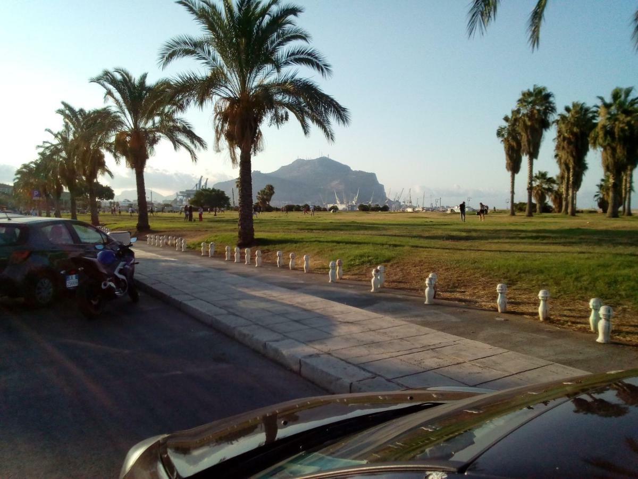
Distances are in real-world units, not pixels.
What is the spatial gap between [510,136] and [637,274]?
41358mm

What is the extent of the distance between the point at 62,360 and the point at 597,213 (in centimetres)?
5991

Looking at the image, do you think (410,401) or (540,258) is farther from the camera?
(540,258)

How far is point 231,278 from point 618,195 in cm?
4058

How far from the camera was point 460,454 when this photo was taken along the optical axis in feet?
5.24

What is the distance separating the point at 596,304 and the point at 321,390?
4.28 meters

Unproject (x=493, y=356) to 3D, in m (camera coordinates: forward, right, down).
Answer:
(6.26, 2.17, 1.45)

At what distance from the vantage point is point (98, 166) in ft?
117

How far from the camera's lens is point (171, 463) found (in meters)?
2.40

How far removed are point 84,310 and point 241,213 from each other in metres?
11.3

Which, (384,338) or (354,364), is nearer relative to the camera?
(354,364)

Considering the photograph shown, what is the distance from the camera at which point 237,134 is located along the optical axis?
706 inches

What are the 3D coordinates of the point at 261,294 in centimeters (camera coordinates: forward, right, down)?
(1055, -121, 115)

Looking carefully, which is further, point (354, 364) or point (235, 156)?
point (235, 156)

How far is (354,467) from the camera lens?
178cm

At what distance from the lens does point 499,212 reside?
7194cm

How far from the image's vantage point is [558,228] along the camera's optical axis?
24.1 m

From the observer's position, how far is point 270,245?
1917cm

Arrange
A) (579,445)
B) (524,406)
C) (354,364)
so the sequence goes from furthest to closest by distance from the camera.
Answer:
(354,364) > (524,406) > (579,445)

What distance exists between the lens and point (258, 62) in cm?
1770

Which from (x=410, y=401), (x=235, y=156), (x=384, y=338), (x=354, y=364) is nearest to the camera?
(x=410, y=401)

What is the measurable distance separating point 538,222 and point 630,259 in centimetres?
2294

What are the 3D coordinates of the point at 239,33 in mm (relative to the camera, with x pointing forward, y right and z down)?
(17094, -2699, -6994)
